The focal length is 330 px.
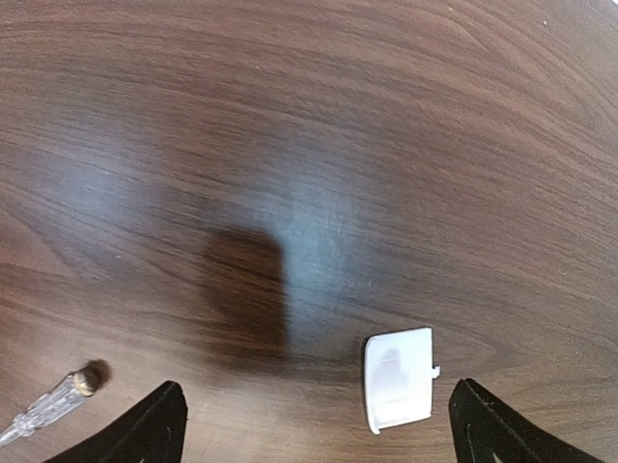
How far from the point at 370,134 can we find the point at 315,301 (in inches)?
3.30

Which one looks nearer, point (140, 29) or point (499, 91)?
point (140, 29)

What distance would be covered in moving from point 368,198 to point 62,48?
0.672ft

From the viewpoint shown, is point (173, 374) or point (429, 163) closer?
point (173, 374)

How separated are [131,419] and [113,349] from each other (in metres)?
0.08

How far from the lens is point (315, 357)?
0.463 ft

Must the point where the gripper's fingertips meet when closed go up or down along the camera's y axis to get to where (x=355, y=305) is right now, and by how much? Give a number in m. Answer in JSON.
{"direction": "up", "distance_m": 0.020}

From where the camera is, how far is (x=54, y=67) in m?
0.14

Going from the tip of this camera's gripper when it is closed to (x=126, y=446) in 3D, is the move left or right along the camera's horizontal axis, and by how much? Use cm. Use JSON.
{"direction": "left", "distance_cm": 4.6}

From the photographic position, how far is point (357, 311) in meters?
0.14

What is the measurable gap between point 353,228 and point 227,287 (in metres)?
0.06

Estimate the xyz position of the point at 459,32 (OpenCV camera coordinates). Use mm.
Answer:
(94, -127, 171)

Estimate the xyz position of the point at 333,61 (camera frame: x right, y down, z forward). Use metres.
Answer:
(0.010, -0.088, 0.156)

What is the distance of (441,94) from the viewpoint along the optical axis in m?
0.16

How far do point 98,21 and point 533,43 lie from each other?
30.1 centimetres

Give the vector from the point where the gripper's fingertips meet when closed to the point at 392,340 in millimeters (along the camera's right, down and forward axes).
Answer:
(34, -3, 49)

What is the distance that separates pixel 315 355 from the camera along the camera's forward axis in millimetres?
141

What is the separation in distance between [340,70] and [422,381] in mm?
162

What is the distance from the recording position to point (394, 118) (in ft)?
0.52

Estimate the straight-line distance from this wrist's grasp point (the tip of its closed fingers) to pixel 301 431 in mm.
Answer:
62

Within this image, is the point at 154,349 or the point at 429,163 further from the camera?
the point at 429,163

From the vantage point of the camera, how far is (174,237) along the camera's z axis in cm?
13.8

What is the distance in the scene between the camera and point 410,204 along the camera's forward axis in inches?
6.05

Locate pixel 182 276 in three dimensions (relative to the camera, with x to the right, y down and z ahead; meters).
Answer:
(-0.059, 0.021, 0.137)

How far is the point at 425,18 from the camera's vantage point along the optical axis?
16.8 centimetres
